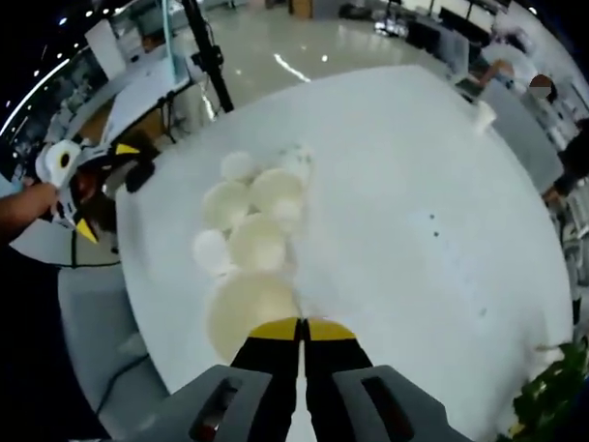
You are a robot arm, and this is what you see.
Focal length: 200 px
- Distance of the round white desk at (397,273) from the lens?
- Close to 29cm.
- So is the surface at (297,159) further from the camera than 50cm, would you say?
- no
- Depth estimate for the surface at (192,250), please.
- That's 33cm.
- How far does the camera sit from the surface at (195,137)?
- Maybe 44cm.
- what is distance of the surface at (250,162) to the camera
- 29cm or so.
